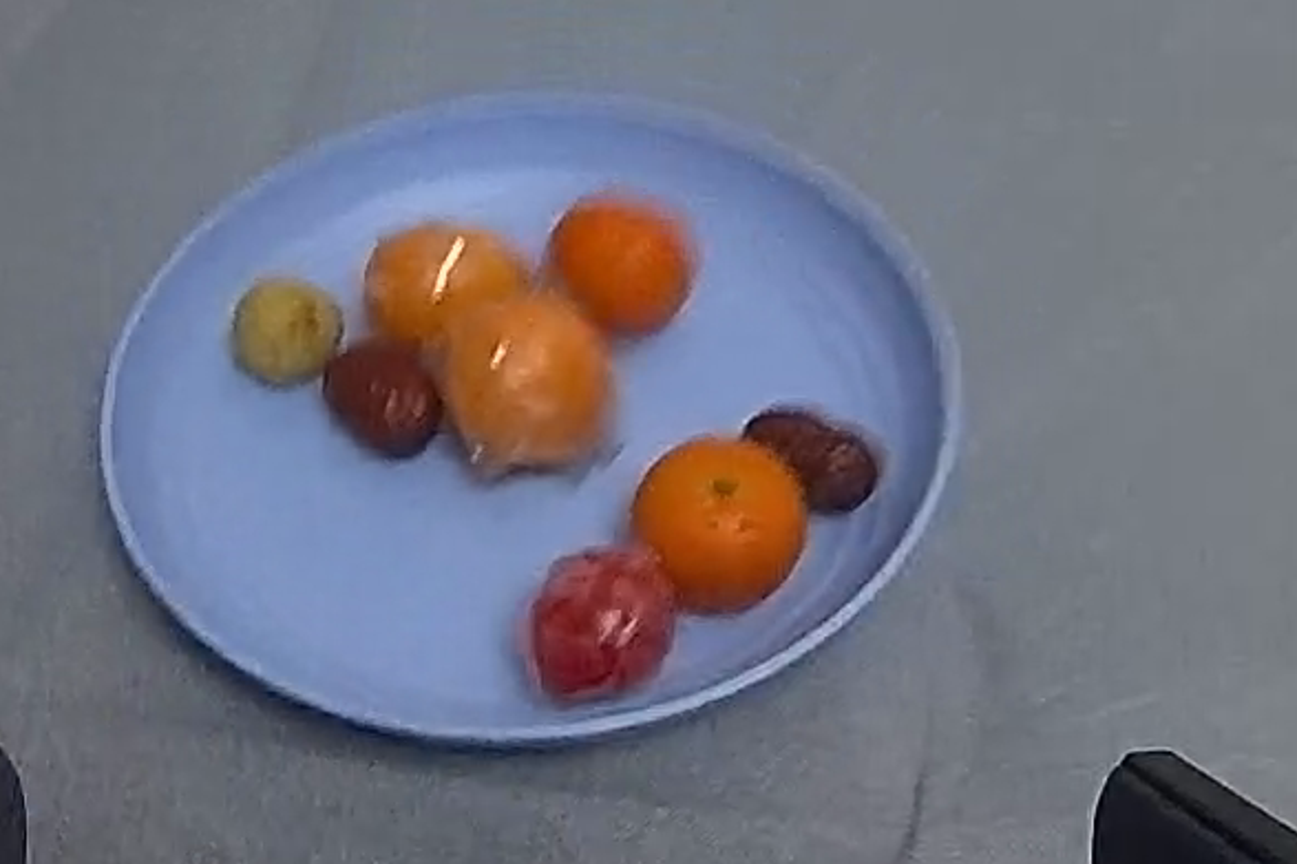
Which is larger in real life: the blue plate located at 361,586 or the small orange located at 716,507?
the blue plate
In terms of width, is the red fruit located at 606,606 smaller than 0.07 m?
yes
Which horizontal direction does the blue plate located at 361,586 take toward the small orange located at 716,507 in this image, right or left?
right
